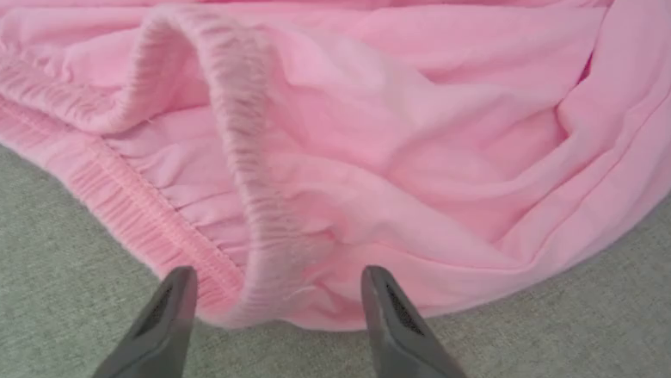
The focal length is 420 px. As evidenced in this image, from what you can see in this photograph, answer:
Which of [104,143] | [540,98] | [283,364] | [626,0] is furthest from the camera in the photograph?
[626,0]

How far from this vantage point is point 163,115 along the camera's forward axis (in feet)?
0.459

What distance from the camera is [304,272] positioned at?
112 mm

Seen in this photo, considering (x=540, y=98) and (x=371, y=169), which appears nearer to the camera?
(x=371, y=169)

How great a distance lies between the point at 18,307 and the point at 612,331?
182 mm

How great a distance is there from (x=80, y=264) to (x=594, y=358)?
16.1 cm

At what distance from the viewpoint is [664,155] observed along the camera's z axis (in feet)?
0.542

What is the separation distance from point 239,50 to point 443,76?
0.283ft

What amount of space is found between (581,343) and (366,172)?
3.49 inches

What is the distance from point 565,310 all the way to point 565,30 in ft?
0.367

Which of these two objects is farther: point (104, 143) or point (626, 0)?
point (626, 0)

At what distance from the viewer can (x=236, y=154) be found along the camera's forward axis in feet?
0.332

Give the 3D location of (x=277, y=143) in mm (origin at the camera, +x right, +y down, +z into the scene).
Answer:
(-16, -12, 118)

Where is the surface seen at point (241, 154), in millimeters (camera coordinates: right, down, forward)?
(-23, -8, 102)

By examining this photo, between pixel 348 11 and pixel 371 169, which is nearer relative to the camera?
pixel 371 169

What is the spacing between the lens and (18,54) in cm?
14.3

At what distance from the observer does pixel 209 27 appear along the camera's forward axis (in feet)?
0.340

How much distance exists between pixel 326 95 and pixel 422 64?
5.6cm

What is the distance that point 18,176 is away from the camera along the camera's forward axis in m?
0.135

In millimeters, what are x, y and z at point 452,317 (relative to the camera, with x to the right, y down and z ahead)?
(36, 40, 132)

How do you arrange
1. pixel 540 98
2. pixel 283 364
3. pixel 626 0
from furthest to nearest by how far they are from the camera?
pixel 626 0 → pixel 540 98 → pixel 283 364

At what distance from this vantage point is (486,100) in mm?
148

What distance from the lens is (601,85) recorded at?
172mm
